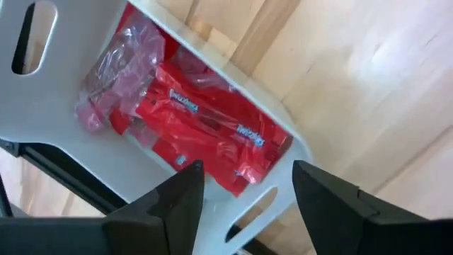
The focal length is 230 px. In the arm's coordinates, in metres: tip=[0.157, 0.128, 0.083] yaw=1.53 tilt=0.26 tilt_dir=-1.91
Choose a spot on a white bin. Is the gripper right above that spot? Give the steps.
White bin: at (64, 92)
Spot straight below the gripper: (265, 128)
Gap right in the picture ≈ -0.171 m
Gap up in the picture ≈ 0.026 m
Picture right, in the arm's axes = (cos(yaw), sin(yaw)) = (cos(1.53), sin(1.53)) = (0.041, 0.999)
Picture up, in the arm's axes = (-sin(yaw), cos(yaw)) = (-0.999, 0.041)
Move = gap right × picture right + gap up × picture up = -0.171 × (0.041, 0.999) + 0.026 × (-0.999, 0.041) = (-0.033, -0.170) m
New position = tip + move = (0.157, 0.128) + (-0.033, -0.170) = (0.124, -0.042) m
Length of the move = √((-0.033)² + (-0.170)²) = 0.173 m
Lined up (within 0.02 m)? 0.173 ≥ 0.02, so no
